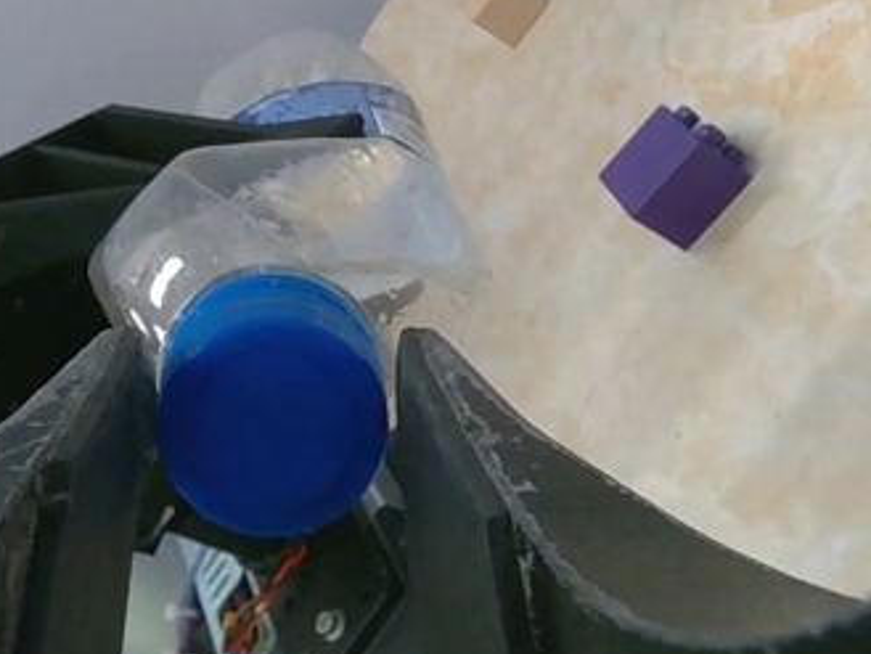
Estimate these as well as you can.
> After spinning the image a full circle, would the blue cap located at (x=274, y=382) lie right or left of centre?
left
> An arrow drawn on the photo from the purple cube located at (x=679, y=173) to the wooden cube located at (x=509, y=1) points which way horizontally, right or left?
left
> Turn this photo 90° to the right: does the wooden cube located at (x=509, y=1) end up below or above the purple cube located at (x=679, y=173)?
above
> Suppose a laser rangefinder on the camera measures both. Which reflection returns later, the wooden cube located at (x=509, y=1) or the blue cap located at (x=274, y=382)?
the wooden cube
